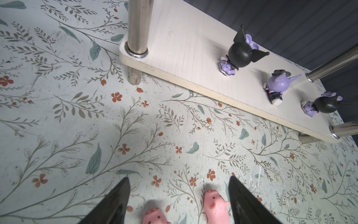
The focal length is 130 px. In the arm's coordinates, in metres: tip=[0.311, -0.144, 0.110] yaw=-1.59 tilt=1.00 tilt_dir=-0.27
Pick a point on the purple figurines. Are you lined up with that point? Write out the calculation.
Purple figurines: pixel (278, 83)
Where the gripper would land if lowered vertically: (152, 184)
Offset right in the image ≈ 0.194 m
Offset up in the image ≈ 0.147 m
Image right, in the arm's axes = (cos(yaw), sin(yaw)) = (cos(-1.59), sin(-1.59)) = (-0.019, -1.000)
Image up, in the arm's axes = (-sin(yaw), cos(yaw)) = (1.000, -0.019)
Move = offset right × image right + offset up × image up = 0.194 × (-0.019, -1.000) + 0.147 × (1.000, -0.019) = (0.143, -0.197) m
New position = tip + move = (0.311, -0.144) + (0.143, -0.197) = (0.454, -0.341) m
Length of the move = √(0.143² + (-0.197)²) = 0.243 m
Lined up (within 0.02 m)? 0.243 ≥ 0.02, so no
